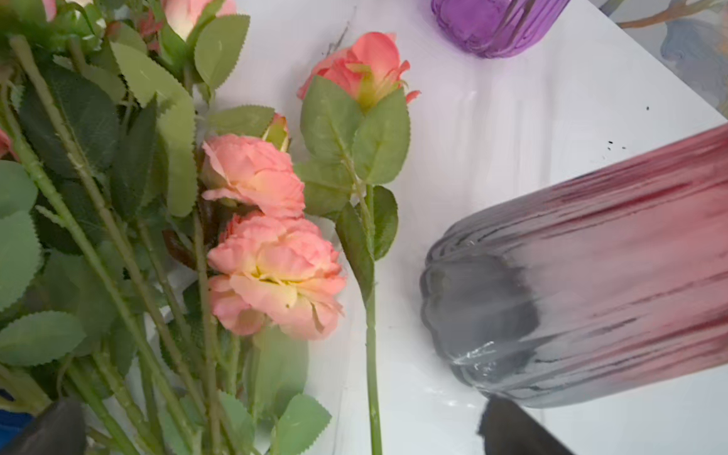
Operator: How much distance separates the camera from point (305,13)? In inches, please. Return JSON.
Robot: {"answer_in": 12.8}
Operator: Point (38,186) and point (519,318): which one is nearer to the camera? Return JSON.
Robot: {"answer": "point (38,186)"}
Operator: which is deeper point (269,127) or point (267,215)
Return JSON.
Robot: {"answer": "point (269,127)"}
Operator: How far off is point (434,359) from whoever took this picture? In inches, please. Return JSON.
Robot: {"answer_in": 10.8}
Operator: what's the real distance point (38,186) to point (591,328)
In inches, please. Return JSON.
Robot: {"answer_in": 9.7}
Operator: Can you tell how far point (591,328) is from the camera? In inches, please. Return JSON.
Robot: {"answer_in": 7.8}
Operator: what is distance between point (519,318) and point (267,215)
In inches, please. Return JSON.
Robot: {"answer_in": 5.0}
